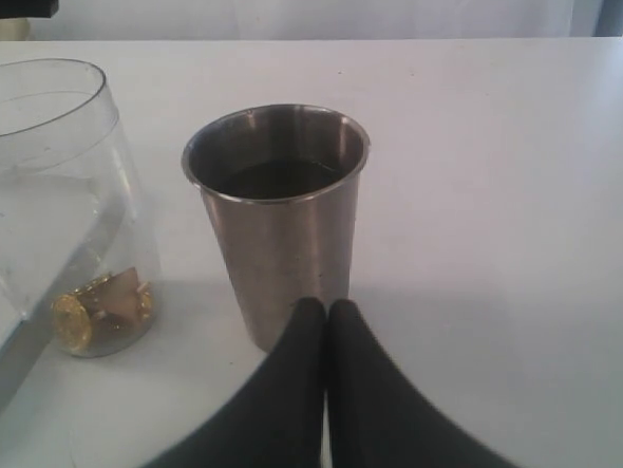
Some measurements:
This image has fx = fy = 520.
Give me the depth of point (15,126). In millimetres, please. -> 272
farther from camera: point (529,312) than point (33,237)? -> yes
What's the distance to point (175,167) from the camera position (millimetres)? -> 468
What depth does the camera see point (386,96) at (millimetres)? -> 552
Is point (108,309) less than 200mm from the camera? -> no
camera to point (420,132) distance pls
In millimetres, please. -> 491
